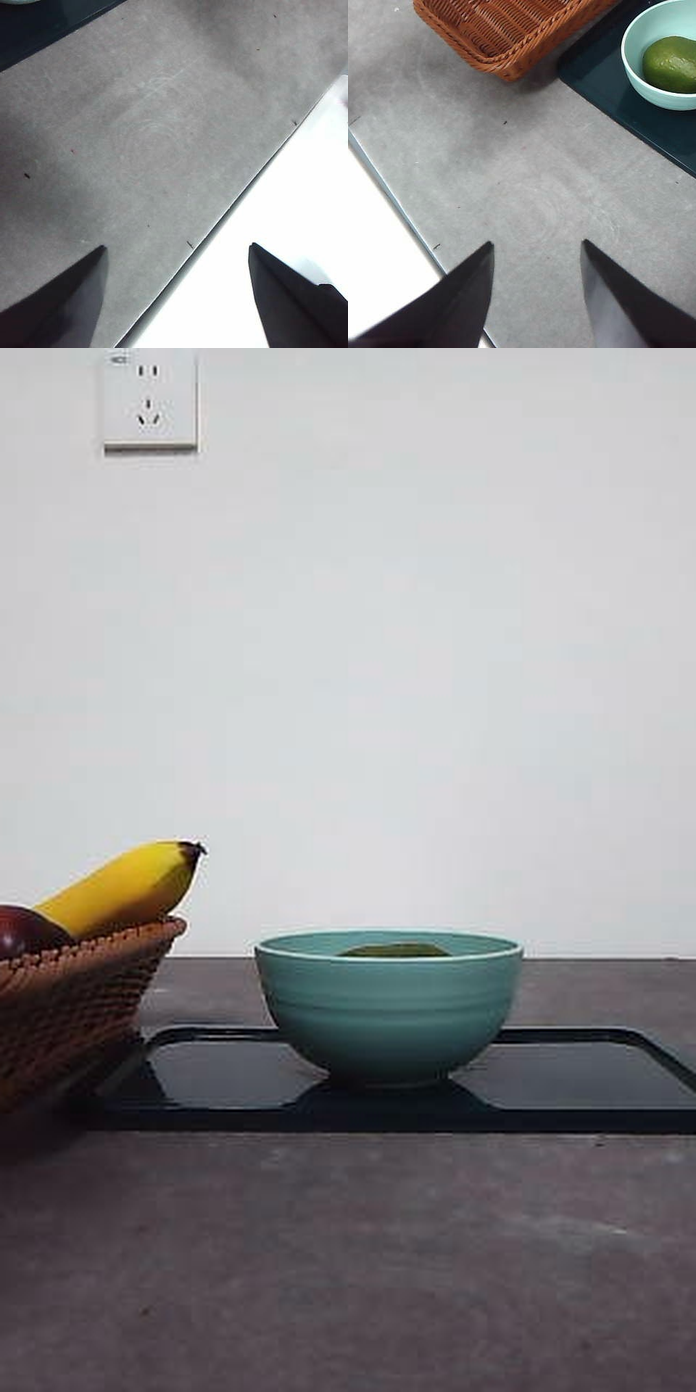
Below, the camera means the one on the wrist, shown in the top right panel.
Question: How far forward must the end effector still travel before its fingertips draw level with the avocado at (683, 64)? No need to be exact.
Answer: ~8 in

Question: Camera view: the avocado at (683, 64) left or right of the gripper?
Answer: right

